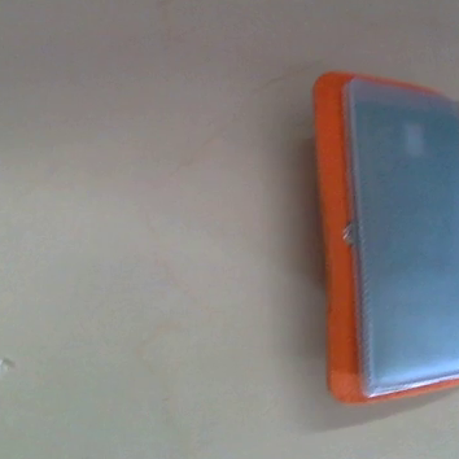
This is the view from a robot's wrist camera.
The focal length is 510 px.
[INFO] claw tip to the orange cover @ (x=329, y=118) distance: 3.9 inches.
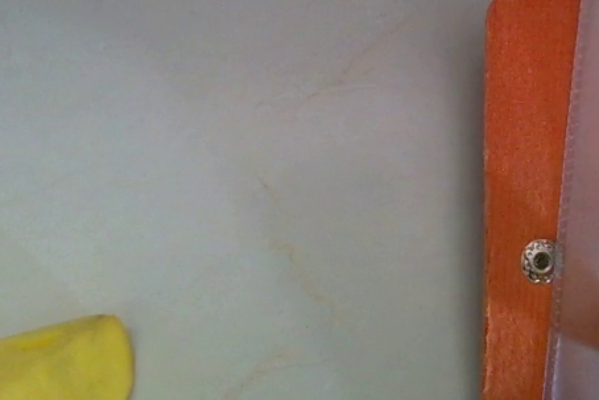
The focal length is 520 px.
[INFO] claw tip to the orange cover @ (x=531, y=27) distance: 2.5 inches.
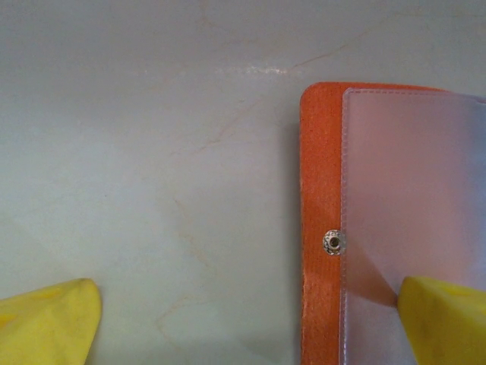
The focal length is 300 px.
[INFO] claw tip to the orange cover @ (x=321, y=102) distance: 2.5 inches.
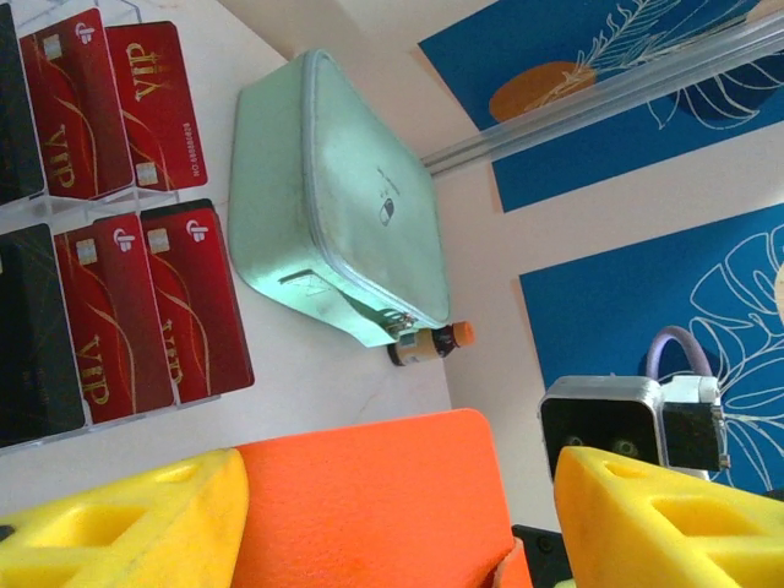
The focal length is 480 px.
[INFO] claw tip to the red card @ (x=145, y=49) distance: 9.5 inches.
